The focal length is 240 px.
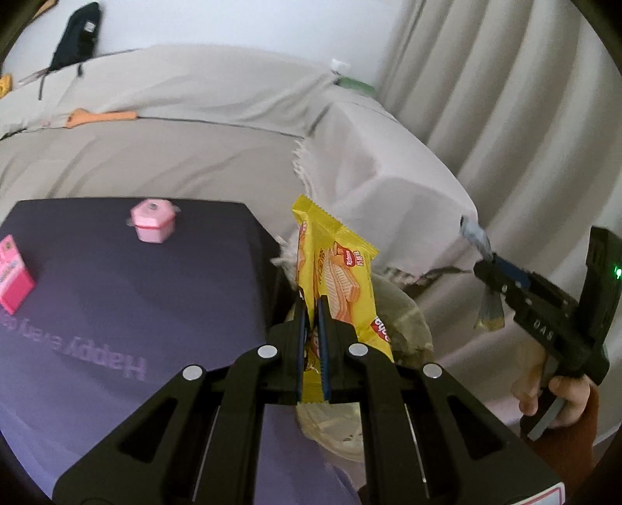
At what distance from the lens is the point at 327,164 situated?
55.2cm

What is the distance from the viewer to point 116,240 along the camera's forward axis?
269mm

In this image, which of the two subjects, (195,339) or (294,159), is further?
(294,159)

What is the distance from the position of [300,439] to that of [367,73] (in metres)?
1.272

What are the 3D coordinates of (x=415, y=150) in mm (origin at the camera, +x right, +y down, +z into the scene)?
(239, -218, 465)

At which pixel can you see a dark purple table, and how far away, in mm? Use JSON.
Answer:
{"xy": [155, 295], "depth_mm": 243}

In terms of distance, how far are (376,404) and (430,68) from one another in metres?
0.870

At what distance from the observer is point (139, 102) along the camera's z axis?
1.969 feet

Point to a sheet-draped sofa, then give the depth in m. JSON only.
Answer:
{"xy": [194, 155], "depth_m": 0.530}

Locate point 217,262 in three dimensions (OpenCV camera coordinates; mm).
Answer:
(-124, 19, 308)

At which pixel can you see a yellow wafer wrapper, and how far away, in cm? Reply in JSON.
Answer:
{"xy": [342, 272], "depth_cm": 15.2}

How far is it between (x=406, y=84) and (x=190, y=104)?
794 millimetres

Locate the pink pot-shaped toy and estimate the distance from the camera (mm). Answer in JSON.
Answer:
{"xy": [152, 224], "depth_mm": 274}

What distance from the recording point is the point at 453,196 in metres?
0.382

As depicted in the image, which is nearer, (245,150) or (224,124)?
(245,150)

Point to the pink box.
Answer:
[12,276]

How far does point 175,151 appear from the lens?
0.519 meters

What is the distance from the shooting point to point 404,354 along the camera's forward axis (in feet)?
1.124

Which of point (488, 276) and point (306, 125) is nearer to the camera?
point (488, 276)

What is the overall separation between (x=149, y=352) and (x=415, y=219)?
1.476 ft

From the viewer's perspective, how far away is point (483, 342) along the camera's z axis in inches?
14.18

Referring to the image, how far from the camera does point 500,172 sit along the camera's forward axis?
364 mm
